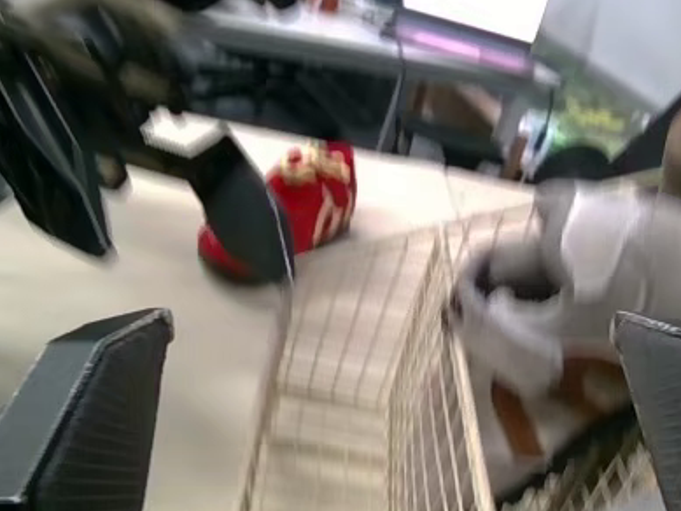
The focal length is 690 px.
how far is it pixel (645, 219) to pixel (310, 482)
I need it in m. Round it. 0.21 meters
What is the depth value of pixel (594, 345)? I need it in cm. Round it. 21 centimeters
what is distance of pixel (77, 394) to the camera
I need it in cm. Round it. 7 centimeters
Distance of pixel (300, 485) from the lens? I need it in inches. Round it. 13 inches
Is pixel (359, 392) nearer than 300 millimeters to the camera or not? no
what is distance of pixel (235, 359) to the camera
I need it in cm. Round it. 40 centimeters
